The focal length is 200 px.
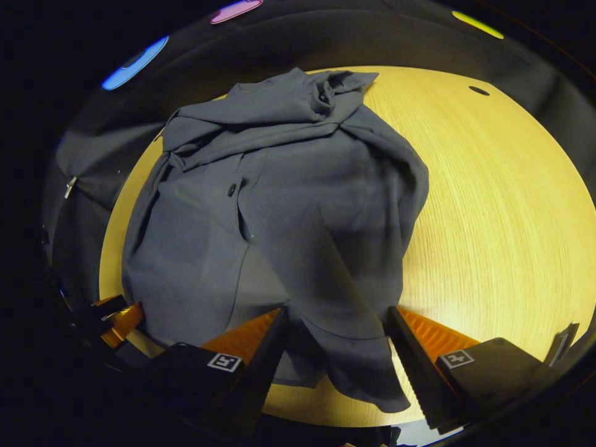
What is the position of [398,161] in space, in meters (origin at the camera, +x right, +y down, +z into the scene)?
(0.089, -0.065, 0.157)

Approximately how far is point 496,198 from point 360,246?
6.28 inches

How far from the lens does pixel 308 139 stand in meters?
0.223

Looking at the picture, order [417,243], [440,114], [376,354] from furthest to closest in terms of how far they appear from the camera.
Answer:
1. [440,114]
2. [417,243]
3. [376,354]

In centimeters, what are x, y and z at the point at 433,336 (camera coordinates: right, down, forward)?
(7.3, 7.3, 7.6)

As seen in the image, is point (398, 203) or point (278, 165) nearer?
point (398, 203)

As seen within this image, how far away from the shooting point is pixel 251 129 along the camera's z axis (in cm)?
24.2

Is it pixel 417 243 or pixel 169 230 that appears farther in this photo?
pixel 169 230

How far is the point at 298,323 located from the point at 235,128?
0.287 metres

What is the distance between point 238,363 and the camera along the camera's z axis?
2.60 inches

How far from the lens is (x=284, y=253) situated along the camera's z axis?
14.6cm

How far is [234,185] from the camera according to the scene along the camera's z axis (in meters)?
0.184

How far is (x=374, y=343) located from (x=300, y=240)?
10.0cm

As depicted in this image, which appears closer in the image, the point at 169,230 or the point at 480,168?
the point at 480,168

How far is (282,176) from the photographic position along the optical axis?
20.1 centimetres

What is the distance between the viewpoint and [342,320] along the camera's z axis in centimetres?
11.9

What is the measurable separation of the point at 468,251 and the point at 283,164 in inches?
8.15

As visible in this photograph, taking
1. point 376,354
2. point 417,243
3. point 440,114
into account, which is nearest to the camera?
point 376,354

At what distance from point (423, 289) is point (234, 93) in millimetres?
582

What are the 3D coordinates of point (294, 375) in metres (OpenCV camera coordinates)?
(-0.010, 0.134, 0.113)

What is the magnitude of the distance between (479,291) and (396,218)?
0.339 feet

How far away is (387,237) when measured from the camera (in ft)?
0.458

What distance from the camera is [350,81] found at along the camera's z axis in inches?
8.78
